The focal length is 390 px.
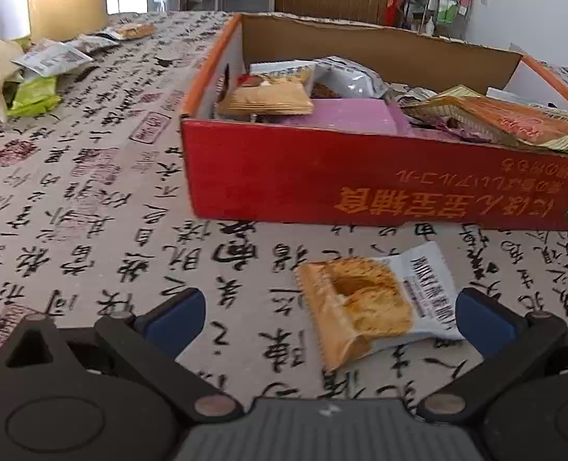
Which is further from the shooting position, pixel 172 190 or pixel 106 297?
pixel 172 190

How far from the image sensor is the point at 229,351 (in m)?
0.180

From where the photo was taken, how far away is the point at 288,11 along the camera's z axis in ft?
3.377

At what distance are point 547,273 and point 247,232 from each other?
19.9 centimetres

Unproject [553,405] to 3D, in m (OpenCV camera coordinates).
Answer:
(0.045, 0.032, 0.051)

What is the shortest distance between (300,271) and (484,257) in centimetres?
12.1

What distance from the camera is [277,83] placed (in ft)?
0.758

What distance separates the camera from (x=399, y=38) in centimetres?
36.0

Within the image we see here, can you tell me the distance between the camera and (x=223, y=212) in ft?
0.776

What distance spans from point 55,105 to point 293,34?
0.836 feet

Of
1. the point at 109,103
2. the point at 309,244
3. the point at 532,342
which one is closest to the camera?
the point at 532,342

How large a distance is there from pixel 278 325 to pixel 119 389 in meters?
0.132

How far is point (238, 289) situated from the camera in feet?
0.676

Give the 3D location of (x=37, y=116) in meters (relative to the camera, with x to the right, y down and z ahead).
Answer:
(-0.252, -0.105, 0.326)

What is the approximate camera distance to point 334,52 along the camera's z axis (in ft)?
1.237

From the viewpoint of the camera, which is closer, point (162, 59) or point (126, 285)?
point (126, 285)

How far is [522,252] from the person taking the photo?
9.18 inches

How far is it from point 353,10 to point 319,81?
980mm

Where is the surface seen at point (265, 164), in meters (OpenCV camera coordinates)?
(-0.010, -0.035, 0.207)

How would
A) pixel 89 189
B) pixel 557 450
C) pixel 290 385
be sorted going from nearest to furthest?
pixel 557 450
pixel 290 385
pixel 89 189

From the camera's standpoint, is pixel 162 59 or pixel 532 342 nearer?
pixel 532 342

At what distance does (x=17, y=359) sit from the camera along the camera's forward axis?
72 mm

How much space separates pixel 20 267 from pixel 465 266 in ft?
0.898
